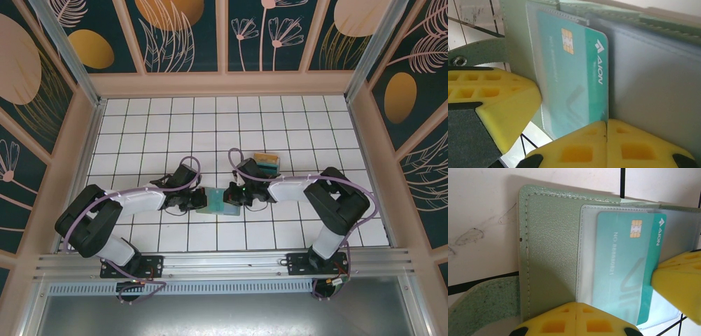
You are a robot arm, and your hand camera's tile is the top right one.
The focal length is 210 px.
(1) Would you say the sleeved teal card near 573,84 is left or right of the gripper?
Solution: Left.
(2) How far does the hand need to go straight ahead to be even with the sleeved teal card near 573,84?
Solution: 19 millimeters.
